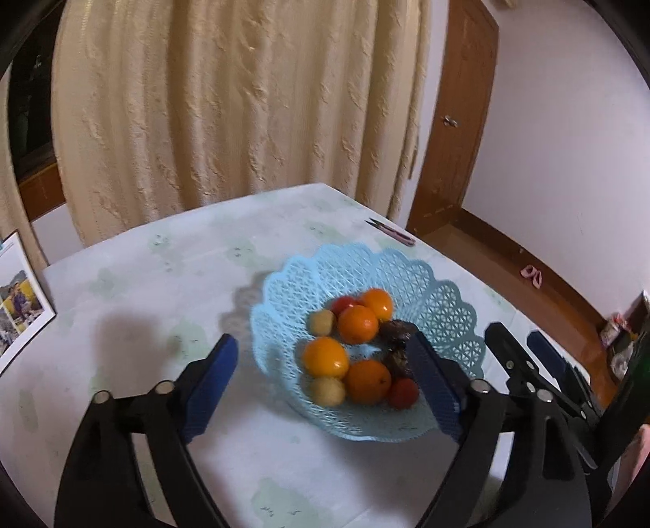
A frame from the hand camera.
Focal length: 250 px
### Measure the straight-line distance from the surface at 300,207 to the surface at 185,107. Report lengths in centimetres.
Roughly 35.3 cm

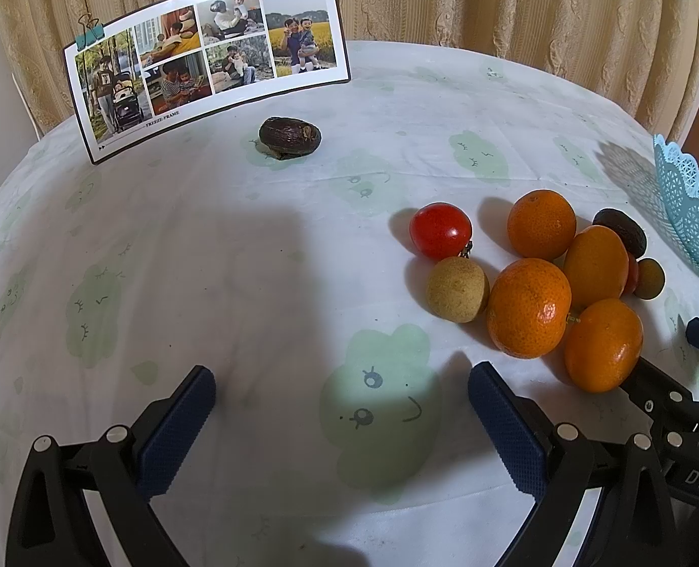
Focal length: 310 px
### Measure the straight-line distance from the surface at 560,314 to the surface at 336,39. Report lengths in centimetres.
Roughly 33.4 cm

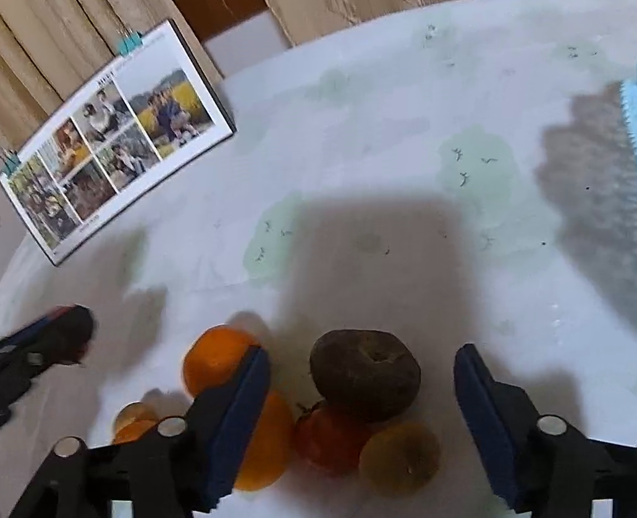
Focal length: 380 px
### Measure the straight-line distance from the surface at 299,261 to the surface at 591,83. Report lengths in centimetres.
Roughly 23.1 cm

